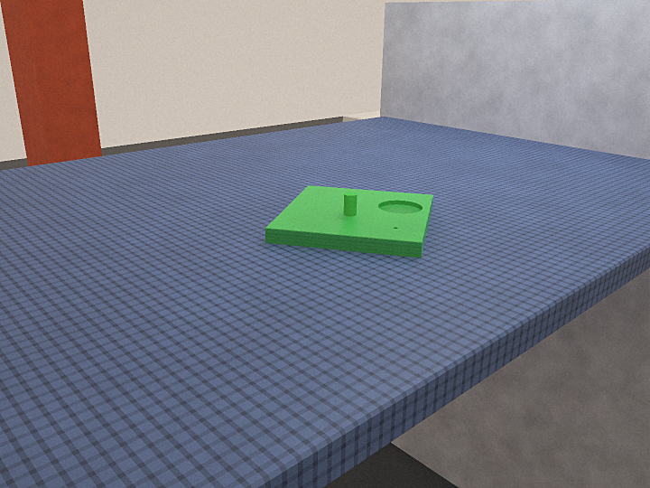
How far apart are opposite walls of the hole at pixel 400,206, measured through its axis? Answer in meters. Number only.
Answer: 0.047
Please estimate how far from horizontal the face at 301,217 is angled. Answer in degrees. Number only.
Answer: 0
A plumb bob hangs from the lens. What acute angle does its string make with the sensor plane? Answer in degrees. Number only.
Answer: 21
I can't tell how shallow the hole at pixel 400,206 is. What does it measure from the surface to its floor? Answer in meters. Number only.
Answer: 0.005
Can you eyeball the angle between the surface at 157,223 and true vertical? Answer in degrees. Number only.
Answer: 90
